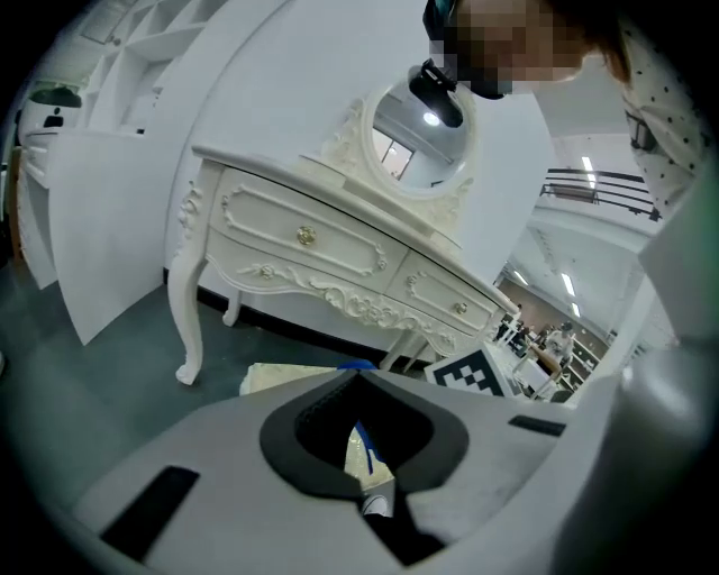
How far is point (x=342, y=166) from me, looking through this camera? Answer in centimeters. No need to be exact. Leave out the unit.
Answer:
56
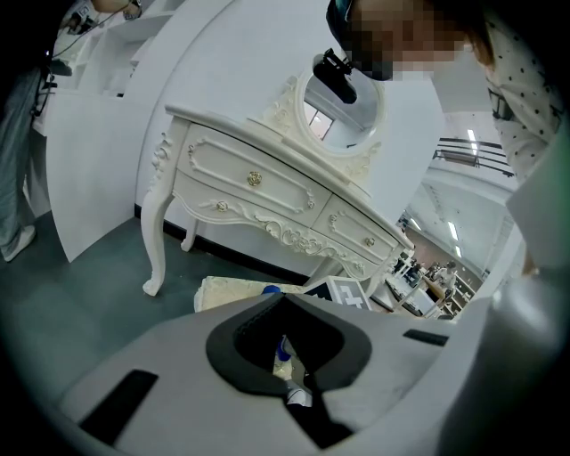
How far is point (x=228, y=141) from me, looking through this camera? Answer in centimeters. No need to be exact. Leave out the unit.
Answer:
24
